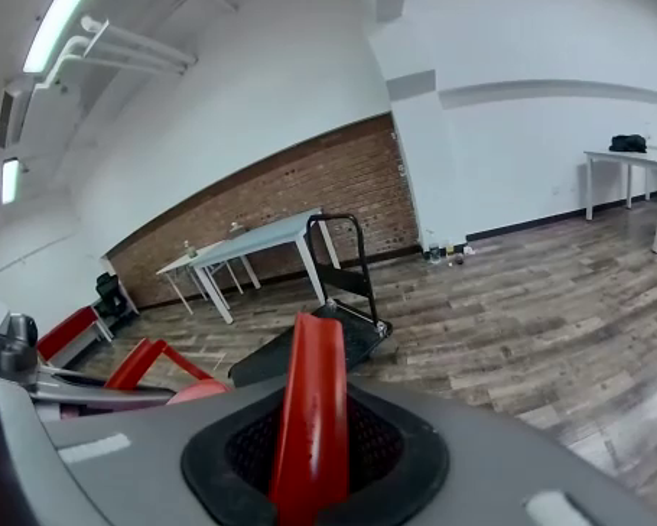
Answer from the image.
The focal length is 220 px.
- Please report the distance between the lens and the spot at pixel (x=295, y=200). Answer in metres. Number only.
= 2.23
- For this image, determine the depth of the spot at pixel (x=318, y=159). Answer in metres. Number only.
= 2.02
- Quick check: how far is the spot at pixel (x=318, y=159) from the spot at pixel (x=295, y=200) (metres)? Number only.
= 0.48
